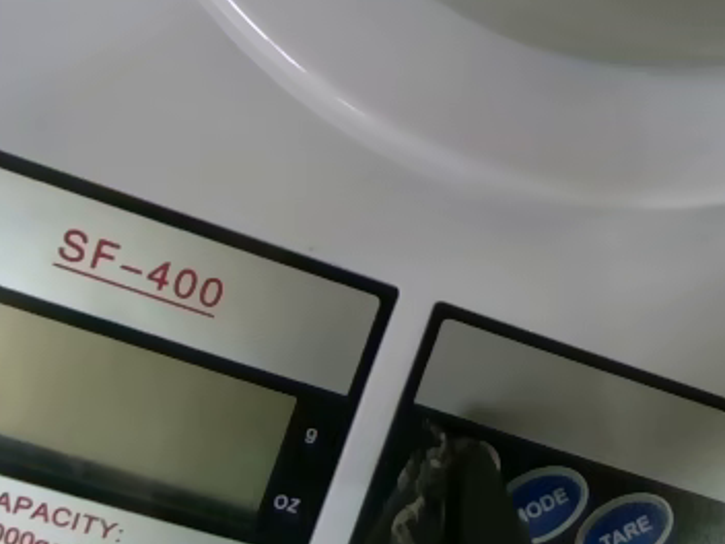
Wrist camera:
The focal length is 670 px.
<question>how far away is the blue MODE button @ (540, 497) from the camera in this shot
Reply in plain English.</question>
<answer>The estimated depth of the blue MODE button @ (540, 497) from the camera is 99 millimeters.</answer>
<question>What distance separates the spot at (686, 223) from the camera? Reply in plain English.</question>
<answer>The spot at (686, 223) lies at roughly 95 millimeters from the camera.</answer>
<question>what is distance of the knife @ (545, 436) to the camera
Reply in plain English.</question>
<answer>No knife in view, so I can't say.</answer>
